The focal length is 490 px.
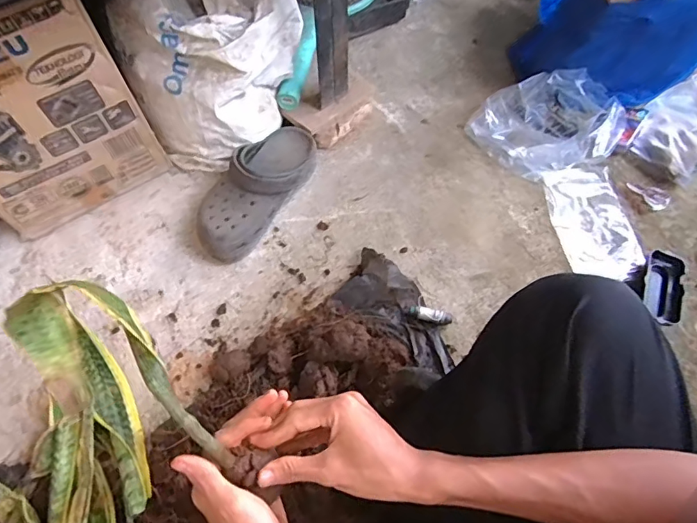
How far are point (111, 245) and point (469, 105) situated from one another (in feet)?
2.12

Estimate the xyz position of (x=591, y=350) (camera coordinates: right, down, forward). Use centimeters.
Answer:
(20.2, 7.5, 40.1)

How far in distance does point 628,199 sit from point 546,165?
0.443 feet

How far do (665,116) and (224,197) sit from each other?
733 millimetres

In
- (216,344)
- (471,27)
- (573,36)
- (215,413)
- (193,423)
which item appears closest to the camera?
(193,423)

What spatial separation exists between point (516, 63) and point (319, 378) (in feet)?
2.23

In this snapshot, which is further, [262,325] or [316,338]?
[262,325]

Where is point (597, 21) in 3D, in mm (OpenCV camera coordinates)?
(366, -352, 708)

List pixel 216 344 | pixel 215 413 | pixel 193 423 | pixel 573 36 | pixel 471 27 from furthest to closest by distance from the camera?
pixel 471 27 > pixel 573 36 > pixel 216 344 > pixel 215 413 > pixel 193 423

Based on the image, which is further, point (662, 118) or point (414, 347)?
point (662, 118)

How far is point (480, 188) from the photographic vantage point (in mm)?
770

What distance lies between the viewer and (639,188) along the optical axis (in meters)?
0.76

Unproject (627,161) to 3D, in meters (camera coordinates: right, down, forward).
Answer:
(0.453, -0.162, 0.782)

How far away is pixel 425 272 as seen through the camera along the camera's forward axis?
706 mm

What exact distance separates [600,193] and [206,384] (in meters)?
0.65

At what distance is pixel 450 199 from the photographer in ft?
2.50

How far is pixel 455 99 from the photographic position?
88.0cm

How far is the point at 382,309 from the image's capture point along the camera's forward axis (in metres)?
0.68

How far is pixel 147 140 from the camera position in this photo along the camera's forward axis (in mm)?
725

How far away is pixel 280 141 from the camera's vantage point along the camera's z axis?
0.76m

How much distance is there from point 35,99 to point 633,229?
0.83 metres

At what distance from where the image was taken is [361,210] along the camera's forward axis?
0.76 metres
